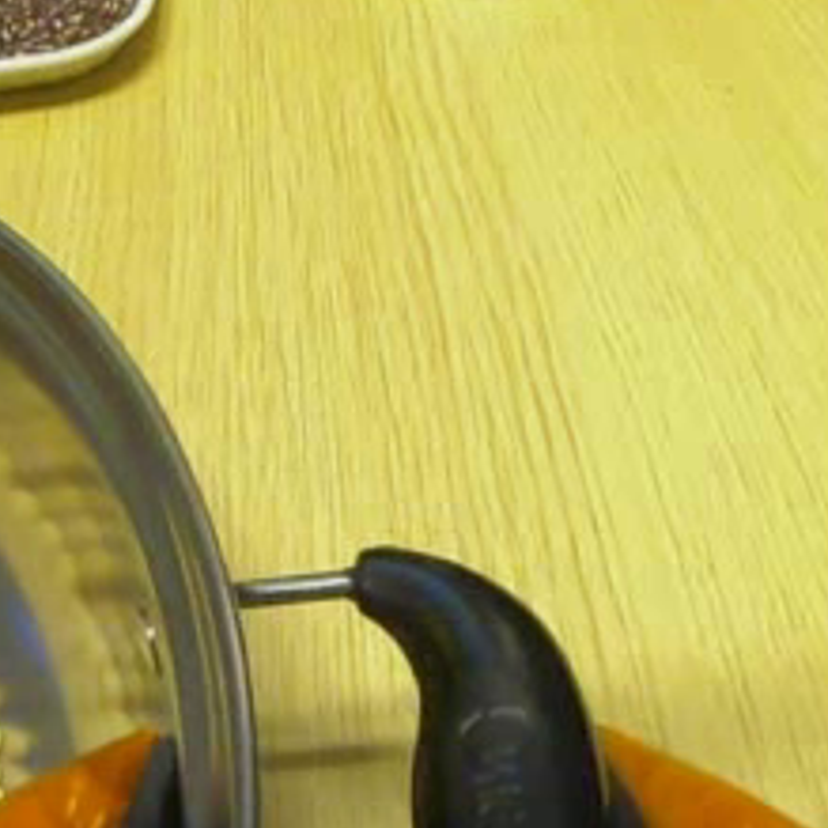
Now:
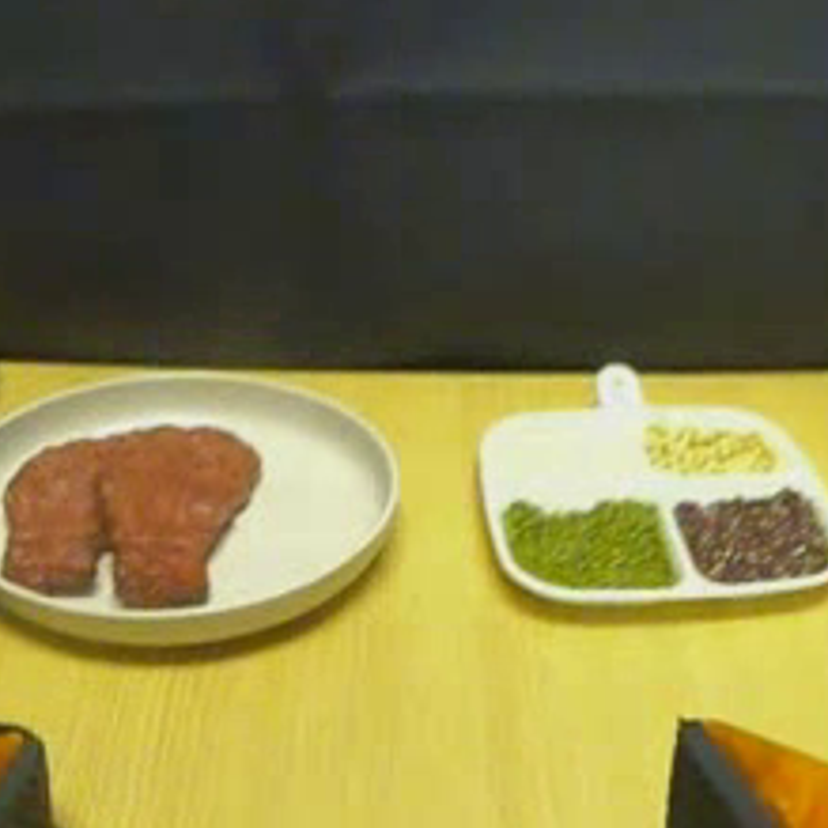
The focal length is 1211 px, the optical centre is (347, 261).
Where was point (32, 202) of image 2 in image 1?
out of view
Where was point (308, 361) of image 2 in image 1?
out of view
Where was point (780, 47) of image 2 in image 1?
out of view
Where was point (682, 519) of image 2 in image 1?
out of view
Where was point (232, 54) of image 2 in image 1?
out of view
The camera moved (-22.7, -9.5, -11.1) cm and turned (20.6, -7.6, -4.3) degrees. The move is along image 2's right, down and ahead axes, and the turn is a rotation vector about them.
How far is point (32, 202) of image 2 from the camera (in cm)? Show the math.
Same point in image 1: out of view, so can't triangulate
Depth by eye ≈ 68.2 cm
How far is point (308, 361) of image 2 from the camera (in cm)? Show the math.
Same point in image 1: out of view, so can't triangulate
Depth by eye ≈ 70.9 cm
